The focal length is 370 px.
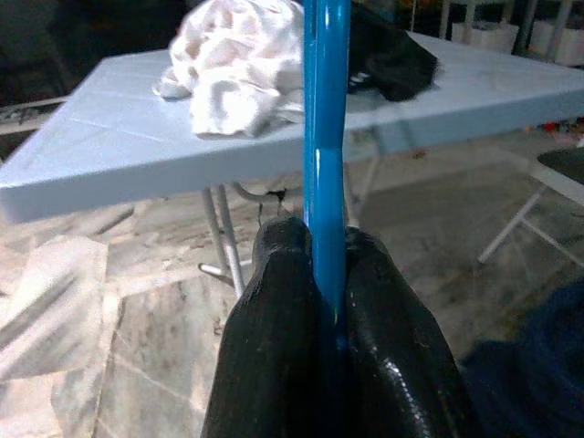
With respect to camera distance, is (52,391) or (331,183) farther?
(52,391)

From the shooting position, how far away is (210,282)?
4.217 ft

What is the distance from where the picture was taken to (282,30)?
0.405 metres

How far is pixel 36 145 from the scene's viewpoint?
43.1 centimetres

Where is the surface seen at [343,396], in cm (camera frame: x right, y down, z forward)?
(0.9, 3.1, 6.5)

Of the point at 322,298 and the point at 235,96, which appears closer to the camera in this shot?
the point at 322,298

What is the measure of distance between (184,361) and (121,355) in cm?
19.7

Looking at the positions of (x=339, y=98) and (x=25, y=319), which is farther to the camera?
(x=25, y=319)

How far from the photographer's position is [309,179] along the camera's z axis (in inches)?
3.15

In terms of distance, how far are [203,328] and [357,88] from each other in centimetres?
88.4

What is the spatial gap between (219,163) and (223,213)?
1.699ft

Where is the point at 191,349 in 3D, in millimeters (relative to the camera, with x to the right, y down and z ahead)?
(-298, 375, 1070)

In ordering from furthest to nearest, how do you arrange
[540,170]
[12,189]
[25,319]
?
[25,319]
[540,170]
[12,189]

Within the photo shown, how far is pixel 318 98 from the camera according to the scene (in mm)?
78

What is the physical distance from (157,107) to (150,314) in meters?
0.859

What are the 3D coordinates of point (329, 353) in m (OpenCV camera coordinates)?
(0.006, 0.024, 0.066)

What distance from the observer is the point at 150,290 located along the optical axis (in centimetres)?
127.7

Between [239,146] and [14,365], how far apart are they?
114.3 cm

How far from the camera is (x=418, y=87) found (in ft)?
1.587

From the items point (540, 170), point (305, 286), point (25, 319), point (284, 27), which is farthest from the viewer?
point (25, 319)

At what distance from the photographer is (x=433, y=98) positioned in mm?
468

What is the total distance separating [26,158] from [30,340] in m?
1.013

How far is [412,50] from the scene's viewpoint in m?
0.533
